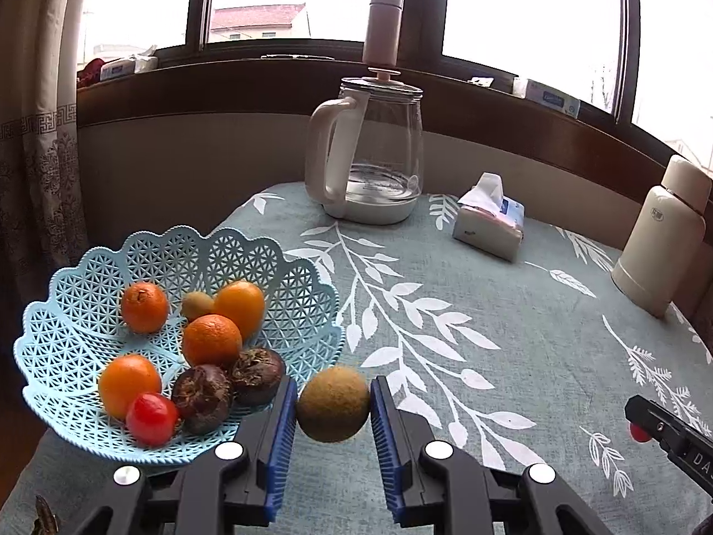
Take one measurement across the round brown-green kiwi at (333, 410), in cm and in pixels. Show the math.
Real size ≈ 2.7 cm
Edge pixels: (333, 366), (333, 442)
Apparent size = 442 - 366 = 76 px
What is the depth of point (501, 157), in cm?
56.8
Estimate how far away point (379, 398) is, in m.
0.107
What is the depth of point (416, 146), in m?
0.421
